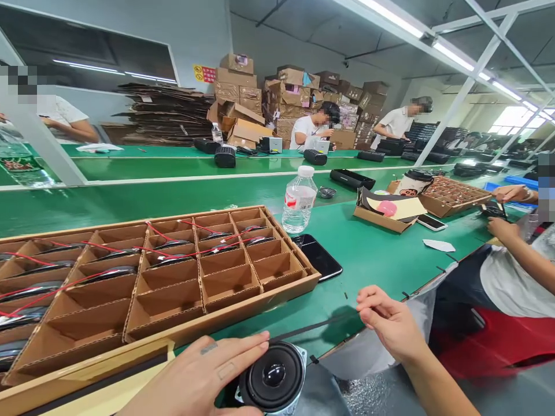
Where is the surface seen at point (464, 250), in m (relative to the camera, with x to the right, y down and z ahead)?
(0.524, 0.159, 0.425)

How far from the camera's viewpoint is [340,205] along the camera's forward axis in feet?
2.02

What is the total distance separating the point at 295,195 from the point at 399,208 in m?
0.38

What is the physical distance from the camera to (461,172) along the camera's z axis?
1.27 m

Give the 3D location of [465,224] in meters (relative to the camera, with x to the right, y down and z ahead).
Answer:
(0.708, 0.081, 0.570)

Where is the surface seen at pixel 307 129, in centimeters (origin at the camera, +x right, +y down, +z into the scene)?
(30.5, -103.5, 176.5)

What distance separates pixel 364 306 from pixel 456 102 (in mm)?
1773

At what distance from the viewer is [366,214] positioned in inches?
20.19

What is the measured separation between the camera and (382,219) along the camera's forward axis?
19.06 inches

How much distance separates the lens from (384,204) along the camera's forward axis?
0.53 m

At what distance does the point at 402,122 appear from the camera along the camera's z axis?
6.152 feet

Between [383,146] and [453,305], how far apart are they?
73.53 inches

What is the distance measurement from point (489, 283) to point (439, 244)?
34.9 centimetres

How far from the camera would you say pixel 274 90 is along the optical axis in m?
3.23

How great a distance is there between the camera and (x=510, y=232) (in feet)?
1.45

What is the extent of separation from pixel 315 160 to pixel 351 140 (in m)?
3.83

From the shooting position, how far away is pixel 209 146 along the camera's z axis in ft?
3.91

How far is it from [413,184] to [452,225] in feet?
0.82
